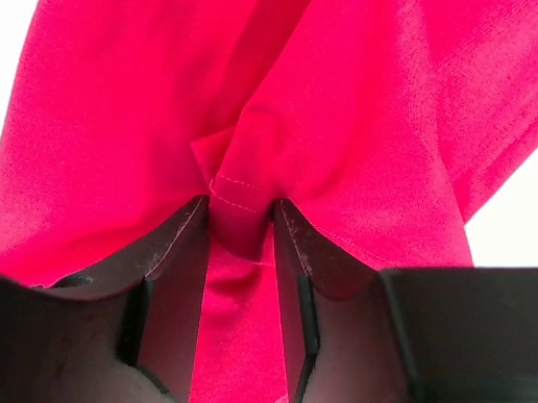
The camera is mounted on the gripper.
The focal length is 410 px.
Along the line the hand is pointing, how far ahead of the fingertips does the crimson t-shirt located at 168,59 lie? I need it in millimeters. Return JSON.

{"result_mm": 27}

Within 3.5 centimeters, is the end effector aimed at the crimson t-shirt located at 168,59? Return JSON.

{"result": false}

